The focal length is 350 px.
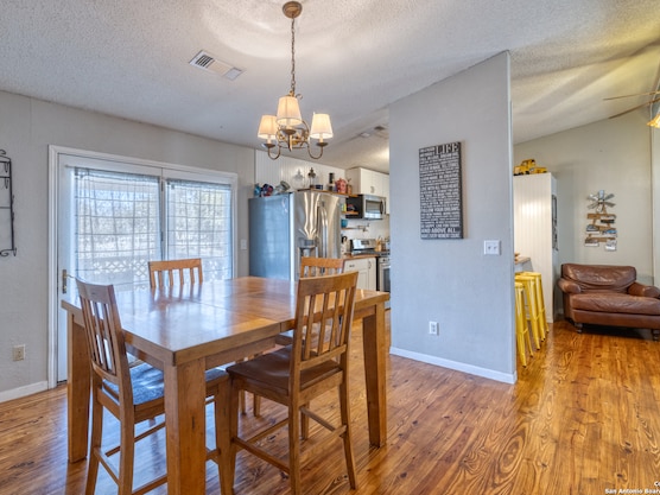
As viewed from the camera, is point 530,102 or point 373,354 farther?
point 530,102

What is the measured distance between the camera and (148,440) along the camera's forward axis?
2.06 m

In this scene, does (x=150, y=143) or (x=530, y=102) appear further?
(x=530, y=102)

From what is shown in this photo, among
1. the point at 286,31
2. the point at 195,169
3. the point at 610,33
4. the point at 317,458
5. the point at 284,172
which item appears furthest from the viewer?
the point at 284,172

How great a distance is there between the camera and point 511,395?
8.71 feet

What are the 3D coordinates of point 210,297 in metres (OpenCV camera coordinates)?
(-0.70, 0.29, 2.03)

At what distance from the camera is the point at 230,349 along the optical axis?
133 centimetres

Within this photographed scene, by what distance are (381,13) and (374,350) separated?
2089 mm

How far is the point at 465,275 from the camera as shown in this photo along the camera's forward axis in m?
3.11

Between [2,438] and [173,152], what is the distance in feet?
8.70

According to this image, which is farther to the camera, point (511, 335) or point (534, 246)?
point (534, 246)

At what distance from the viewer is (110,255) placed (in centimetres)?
313

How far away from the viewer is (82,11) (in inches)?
74.6

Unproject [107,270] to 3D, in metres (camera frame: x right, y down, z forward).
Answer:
(-2.02, 0.20, 3.11)

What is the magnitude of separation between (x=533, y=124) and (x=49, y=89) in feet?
17.9

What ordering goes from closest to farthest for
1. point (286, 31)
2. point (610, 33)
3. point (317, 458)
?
point (317, 458)
point (286, 31)
point (610, 33)

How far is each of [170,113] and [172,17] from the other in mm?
1298

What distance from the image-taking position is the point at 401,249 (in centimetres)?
353

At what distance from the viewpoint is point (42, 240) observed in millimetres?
2719

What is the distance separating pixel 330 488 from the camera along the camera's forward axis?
1.67 meters

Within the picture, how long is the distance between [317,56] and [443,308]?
238cm

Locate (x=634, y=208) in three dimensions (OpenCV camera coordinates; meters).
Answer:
(4.16, -0.54, 4.86)

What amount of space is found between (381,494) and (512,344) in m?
1.80
